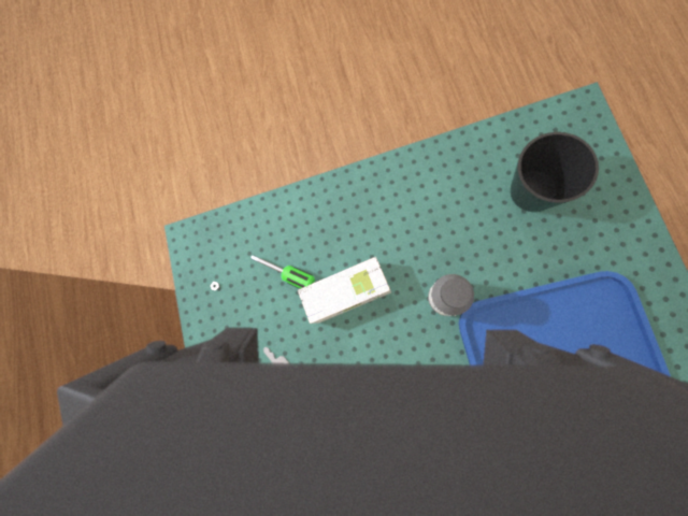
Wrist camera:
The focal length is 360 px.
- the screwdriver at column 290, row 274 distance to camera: 47.4 cm.
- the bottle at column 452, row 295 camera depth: 37.0 cm.
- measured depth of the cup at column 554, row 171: 44.6 cm.
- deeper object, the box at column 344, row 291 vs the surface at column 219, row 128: The surface at column 219, row 128.
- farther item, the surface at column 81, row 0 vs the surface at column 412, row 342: The surface at column 81, row 0.
